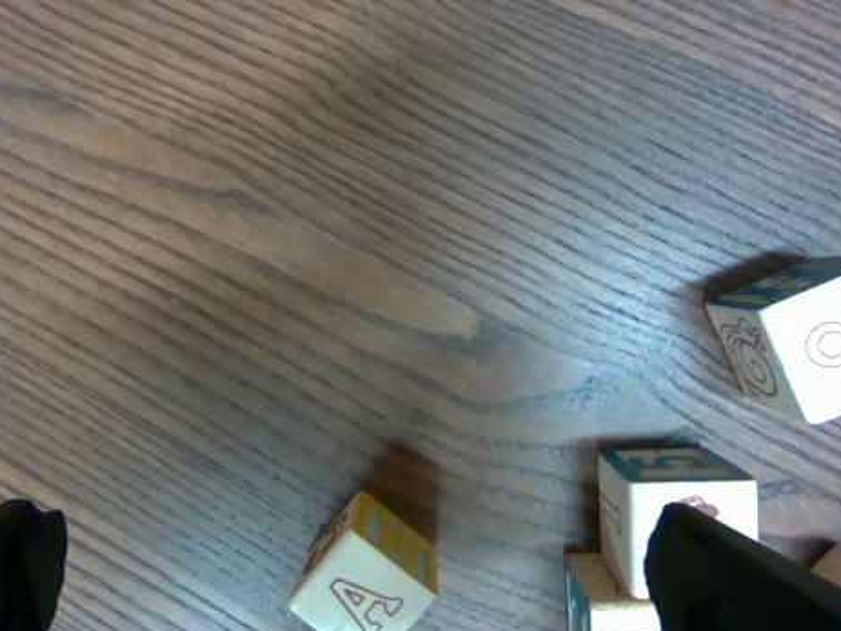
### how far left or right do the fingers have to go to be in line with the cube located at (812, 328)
right 11.3 centimetres

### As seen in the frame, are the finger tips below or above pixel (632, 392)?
below

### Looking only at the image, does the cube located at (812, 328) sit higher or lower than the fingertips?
higher

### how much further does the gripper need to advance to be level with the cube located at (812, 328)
approx. 5.3 centimetres

